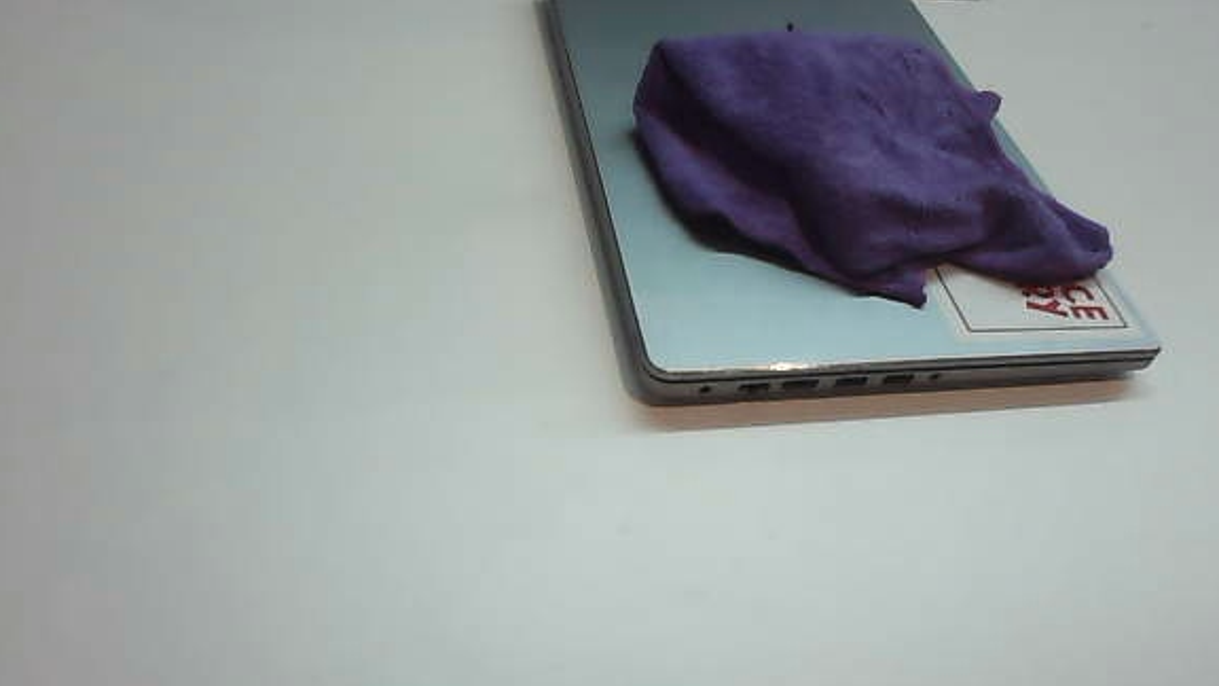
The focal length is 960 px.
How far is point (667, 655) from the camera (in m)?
0.31
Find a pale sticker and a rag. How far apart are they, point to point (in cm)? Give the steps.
Pale sticker: at (1035, 301), depth: about 42.3 cm
Rag: at (858, 157), depth: about 41.2 cm
Offset in the image plane: about 10.1 cm
Depth offset = 42.3 - 41.2 = 1.1 cm
Straight-line distance = sqrt(offset in the image plane^2 + depth offset^2) = sqrt(10.1^2 + 1.1^2) = 10.2 cm
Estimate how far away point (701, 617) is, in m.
0.32
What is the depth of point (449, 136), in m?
0.48
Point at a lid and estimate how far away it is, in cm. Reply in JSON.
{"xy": [718, 297], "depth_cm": 39.5}
